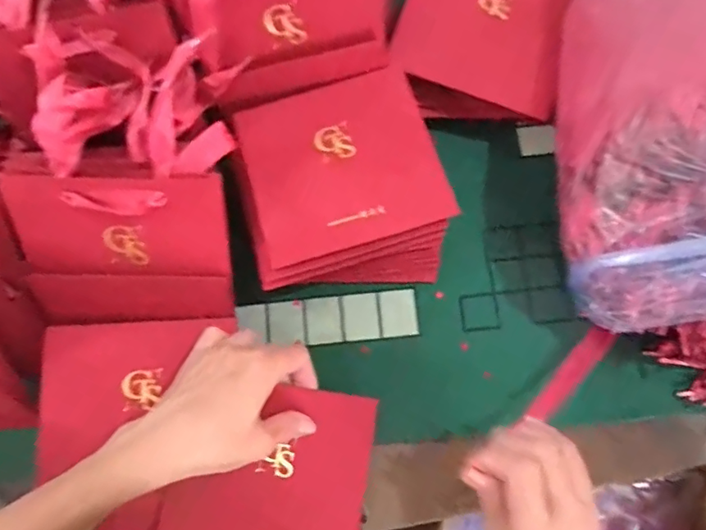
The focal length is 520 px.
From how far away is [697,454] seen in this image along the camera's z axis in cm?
36.7

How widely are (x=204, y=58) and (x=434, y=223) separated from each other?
205 millimetres

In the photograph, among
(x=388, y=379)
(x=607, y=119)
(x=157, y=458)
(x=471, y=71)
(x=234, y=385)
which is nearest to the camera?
(x=157, y=458)

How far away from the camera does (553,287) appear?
424 millimetres

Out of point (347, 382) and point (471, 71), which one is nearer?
point (347, 382)

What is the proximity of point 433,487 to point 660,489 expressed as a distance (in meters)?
0.477

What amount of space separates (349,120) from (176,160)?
137 mm

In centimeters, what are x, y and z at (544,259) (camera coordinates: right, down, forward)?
(15.9, -0.3, 42.7)

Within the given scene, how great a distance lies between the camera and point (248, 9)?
388mm

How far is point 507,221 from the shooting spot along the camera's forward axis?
1.450 ft

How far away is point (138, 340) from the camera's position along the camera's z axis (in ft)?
1.280

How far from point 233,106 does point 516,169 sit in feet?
0.799

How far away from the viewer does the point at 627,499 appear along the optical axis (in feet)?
2.116

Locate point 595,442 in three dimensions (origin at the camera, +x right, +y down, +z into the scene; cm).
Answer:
(18.8, 13.8, 38.1)

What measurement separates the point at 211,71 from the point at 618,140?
29.1 cm

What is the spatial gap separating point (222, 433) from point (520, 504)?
17.8 centimetres

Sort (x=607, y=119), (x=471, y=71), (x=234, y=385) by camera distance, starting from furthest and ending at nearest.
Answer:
(x=471, y=71)
(x=607, y=119)
(x=234, y=385)

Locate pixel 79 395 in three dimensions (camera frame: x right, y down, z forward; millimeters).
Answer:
(-196, 95, 368)

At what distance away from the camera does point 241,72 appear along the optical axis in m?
0.408

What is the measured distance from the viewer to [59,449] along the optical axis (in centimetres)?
35.8

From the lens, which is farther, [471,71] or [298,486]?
[471,71]

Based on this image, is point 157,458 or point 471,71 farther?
point 471,71

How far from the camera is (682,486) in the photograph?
0.671 meters
